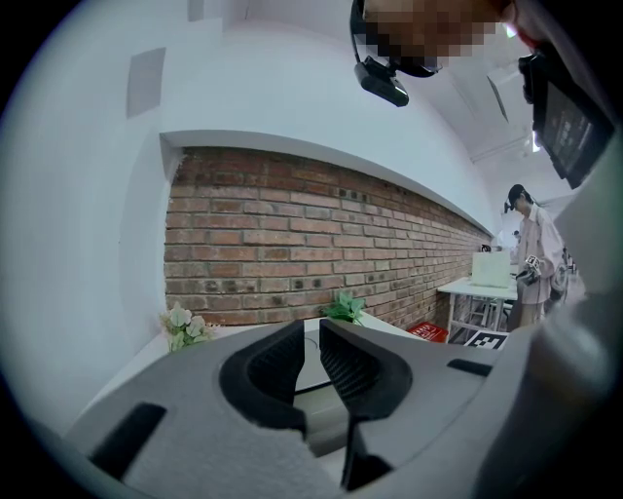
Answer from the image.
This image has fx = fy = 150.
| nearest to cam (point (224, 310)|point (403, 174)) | Point (224, 310). |
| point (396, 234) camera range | 78.6cm. |
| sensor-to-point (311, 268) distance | 58.5cm. |
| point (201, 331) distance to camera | 33.1cm. |
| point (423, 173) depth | 71.5cm. |
